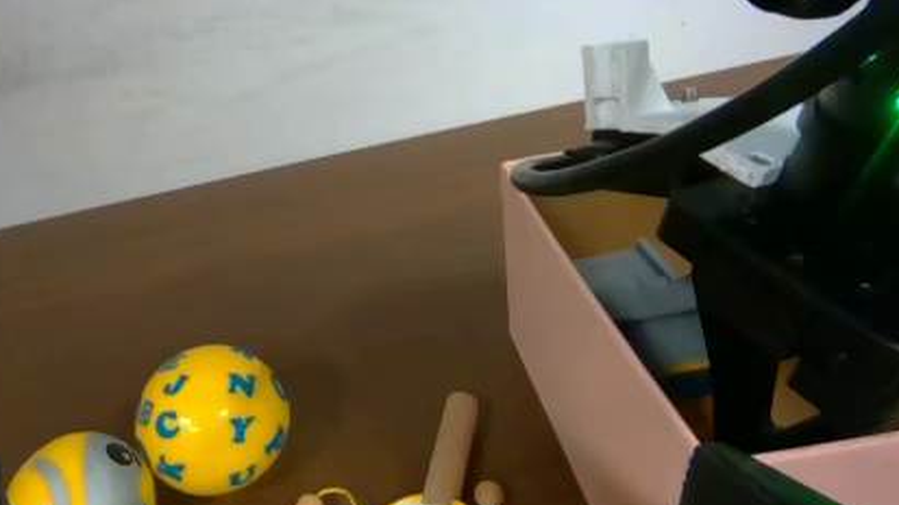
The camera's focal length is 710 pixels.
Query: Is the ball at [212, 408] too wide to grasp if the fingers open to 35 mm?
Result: Yes.
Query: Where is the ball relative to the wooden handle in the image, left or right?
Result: left
